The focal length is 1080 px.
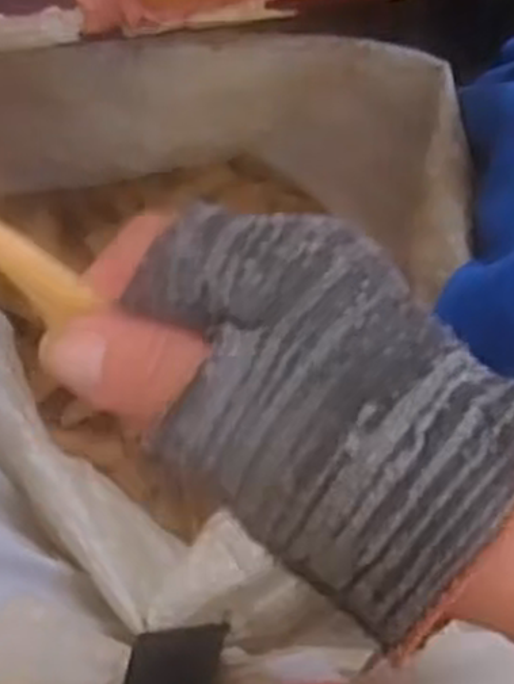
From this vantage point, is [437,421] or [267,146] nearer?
[437,421]

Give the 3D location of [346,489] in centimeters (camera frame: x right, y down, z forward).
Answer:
(1.8, 2.9, 21.3)

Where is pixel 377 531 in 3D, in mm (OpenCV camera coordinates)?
(24, 37, 213)

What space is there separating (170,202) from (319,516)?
446 millimetres

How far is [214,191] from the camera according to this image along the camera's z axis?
2.060 feet

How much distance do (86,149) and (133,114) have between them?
0.150 ft

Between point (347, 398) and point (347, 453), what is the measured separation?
1.1 centimetres

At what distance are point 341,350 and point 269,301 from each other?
19 millimetres

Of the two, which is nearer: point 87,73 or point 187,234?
point 187,234

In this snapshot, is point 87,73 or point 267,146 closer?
point 87,73

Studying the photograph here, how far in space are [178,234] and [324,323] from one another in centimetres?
3.8

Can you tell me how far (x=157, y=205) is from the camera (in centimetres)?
64.0

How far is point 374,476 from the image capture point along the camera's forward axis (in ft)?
0.696

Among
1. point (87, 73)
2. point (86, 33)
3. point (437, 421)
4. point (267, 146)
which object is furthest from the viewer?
point (267, 146)

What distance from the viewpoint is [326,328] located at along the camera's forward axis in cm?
22.1

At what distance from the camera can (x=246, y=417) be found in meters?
0.215

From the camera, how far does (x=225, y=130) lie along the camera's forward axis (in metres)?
0.560

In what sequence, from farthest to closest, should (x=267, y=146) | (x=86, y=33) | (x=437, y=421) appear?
1. (x=267, y=146)
2. (x=86, y=33)
3. (x=437, y=421)

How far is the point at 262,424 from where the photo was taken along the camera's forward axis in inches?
8.45

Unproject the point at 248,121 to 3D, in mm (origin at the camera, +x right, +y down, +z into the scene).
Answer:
(-4, -114, 557)

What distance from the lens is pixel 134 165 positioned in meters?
0.575

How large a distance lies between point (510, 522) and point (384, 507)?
2.6 cm

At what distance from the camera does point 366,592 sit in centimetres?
21.9
